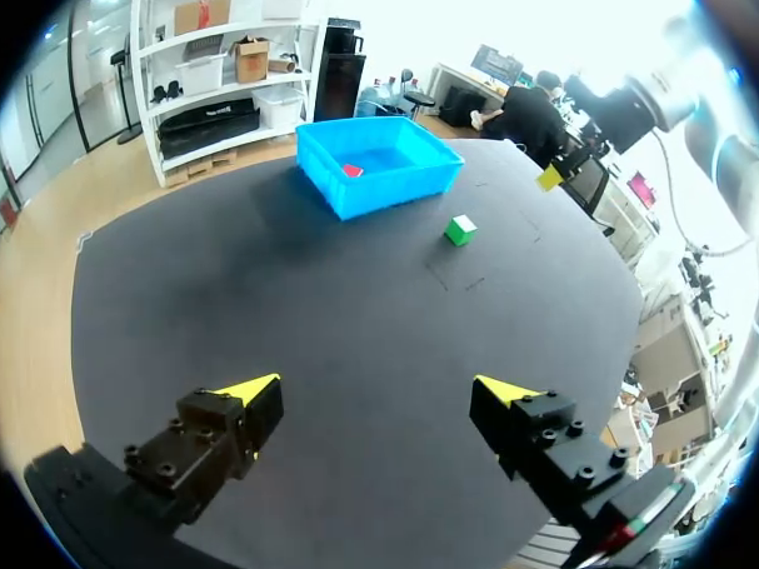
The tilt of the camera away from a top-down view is 35 degrees.
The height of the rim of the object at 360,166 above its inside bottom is 6.6cm.
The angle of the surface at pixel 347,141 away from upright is 6 degrees.
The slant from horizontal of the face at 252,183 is 0 degrees.
